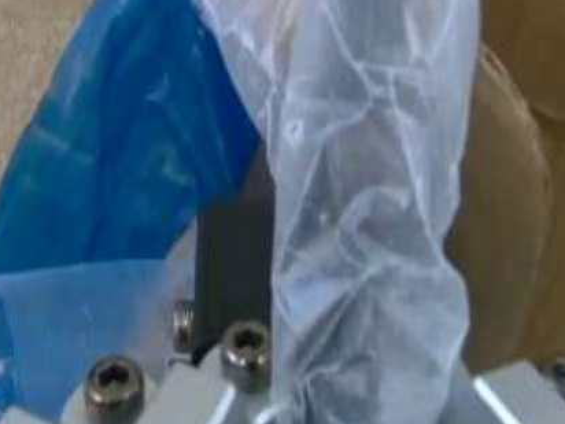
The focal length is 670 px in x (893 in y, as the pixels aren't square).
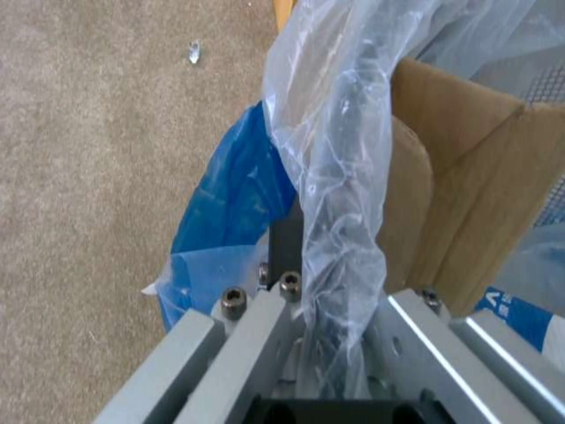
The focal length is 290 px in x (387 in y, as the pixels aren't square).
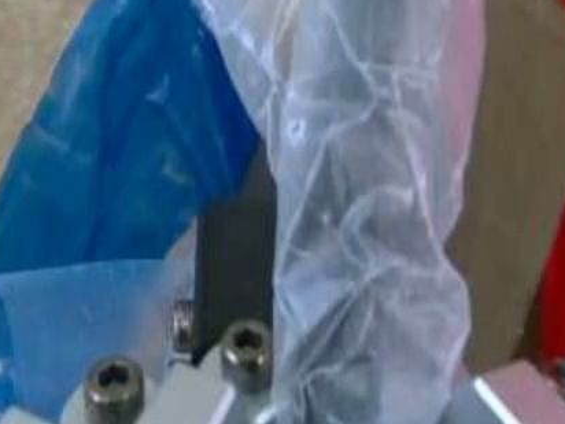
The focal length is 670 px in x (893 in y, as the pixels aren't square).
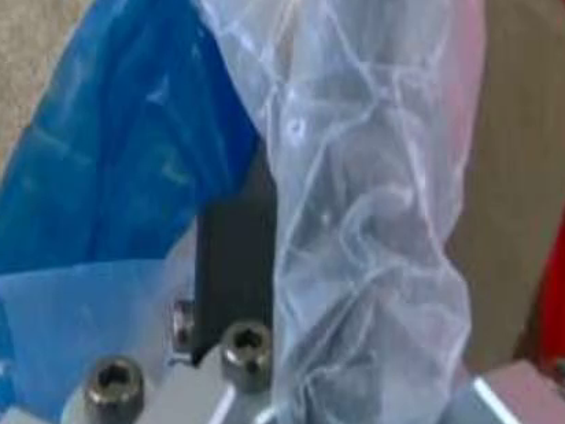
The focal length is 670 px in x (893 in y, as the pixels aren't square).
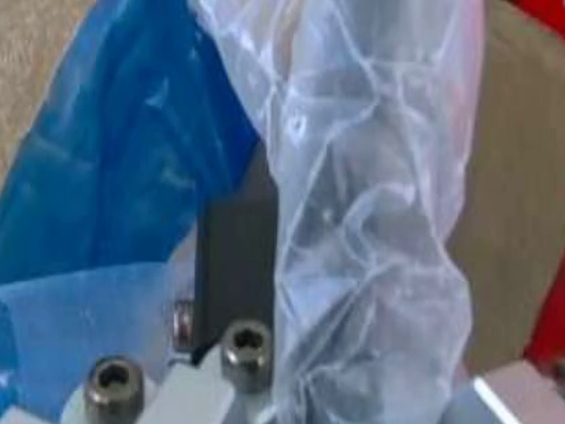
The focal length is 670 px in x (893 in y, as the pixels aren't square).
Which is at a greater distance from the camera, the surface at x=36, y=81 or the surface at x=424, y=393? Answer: That's the surface at x=36, y=81.
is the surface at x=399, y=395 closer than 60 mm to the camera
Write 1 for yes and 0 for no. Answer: 0
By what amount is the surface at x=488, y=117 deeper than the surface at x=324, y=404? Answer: Roughly 28 mm.
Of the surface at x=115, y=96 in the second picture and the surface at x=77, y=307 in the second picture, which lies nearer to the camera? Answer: The surface at x=77, y=307 in the second picture is closer.
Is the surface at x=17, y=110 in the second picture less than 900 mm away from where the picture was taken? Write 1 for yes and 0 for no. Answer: 1
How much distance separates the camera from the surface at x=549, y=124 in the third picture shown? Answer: Around 116 mm.
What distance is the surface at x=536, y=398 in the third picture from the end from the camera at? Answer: I'd estimate 85 mm.
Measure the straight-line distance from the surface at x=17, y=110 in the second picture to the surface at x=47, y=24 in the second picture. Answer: They're about 143 mm apart.
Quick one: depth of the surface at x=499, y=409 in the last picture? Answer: The camera is 86 mm from the surface at x=499, y=409 in the last picture.
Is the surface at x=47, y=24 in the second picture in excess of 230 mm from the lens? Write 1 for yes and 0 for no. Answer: 1
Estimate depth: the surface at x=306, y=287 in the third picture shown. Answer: Around 96 mm.
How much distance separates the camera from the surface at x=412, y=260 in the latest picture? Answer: The surface at x=412, y=260 in the latest picture sits about 101 mm away.
